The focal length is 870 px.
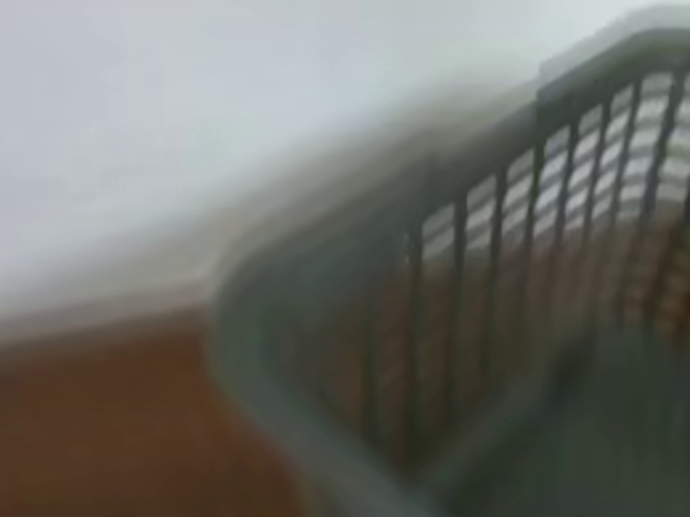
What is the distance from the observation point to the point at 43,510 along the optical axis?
60.4cm

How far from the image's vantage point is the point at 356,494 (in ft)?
0.96

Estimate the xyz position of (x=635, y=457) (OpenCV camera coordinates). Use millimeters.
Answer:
(211, 145, 597)

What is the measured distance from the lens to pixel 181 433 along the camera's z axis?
2.126 ft

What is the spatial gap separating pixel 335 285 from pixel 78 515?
295 millimetres

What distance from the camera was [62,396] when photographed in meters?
0.67

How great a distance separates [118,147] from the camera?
64.1 cm

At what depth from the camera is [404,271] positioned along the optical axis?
18.08 inches

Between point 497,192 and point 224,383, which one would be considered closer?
point 224,383

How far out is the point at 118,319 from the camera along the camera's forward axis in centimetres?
73.0

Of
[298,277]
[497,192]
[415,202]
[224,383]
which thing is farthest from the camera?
[497,192]

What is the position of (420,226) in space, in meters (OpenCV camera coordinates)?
(0.039, -0.016, 0.443)

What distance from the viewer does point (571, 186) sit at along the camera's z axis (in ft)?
1.90

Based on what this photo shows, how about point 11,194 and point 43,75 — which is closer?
point 43,75

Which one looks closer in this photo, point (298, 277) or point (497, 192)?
point (298, 277)

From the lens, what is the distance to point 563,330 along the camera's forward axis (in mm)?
677

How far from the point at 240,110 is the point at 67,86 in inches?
4.27

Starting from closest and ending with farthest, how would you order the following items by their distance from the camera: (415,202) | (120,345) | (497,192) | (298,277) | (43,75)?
(298,277) < (415,202) < (497,192) < (43,75) < (120,345)

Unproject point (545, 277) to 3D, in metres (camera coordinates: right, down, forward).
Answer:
(0.149, 0.013, 0.633)

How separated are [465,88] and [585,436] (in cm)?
28.7

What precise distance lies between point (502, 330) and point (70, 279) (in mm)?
326

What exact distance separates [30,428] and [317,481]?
0.41 meters

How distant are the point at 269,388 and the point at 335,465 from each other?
1.70 inches
